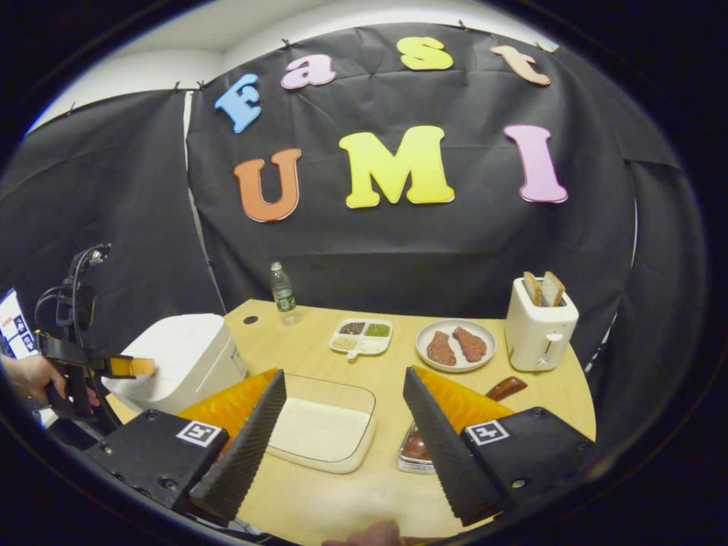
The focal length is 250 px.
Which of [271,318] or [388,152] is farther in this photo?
[271,318]

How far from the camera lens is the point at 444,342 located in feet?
1.819

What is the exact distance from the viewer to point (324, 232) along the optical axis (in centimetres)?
85.2

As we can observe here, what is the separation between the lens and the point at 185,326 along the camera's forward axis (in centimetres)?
42.1

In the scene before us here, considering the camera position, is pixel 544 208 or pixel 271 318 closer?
pixel 544 208

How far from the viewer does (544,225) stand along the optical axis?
59.7 centimetres

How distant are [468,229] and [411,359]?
1.521 feet

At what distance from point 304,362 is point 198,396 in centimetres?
30.4

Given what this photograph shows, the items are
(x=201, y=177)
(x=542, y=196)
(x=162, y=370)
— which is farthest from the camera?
(x=201, y=177)

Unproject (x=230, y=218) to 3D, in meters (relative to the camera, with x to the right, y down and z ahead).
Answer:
(-0.561, -0.266, 0.899)

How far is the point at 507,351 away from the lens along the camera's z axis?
487 millimetres

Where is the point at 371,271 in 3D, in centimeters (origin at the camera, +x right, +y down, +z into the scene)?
(2.5, -0.4, 83.4)

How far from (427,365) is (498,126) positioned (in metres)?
0.832

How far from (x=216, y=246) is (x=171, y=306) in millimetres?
419

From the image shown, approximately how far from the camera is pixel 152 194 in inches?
29.52

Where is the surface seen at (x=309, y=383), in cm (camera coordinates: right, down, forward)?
(-9.8, 23.1, 39.9)

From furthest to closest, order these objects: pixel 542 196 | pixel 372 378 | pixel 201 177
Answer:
1. pixel 201 177
2. pixel 542 196
3. pixel 372 378

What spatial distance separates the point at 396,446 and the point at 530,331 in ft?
1.100

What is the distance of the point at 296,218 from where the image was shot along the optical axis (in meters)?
0.869

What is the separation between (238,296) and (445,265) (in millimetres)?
913

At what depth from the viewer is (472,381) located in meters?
0.425

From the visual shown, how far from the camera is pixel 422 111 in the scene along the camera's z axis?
630 millimetres

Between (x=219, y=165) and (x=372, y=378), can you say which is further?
(x=219, y=165)
